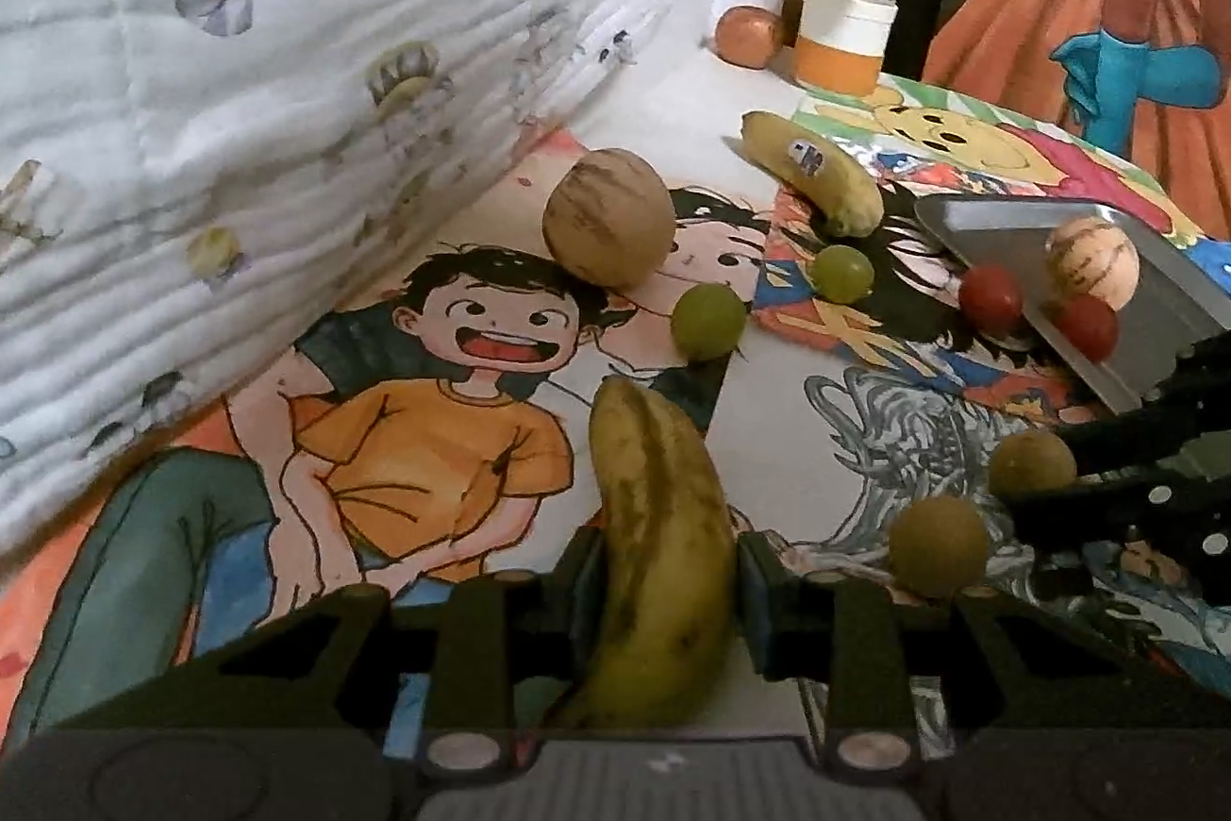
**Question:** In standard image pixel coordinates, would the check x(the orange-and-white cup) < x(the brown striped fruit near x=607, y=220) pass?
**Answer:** no

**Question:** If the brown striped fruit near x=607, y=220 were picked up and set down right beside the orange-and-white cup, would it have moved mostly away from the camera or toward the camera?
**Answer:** away from the camera

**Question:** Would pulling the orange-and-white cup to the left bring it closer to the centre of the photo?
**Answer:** yes

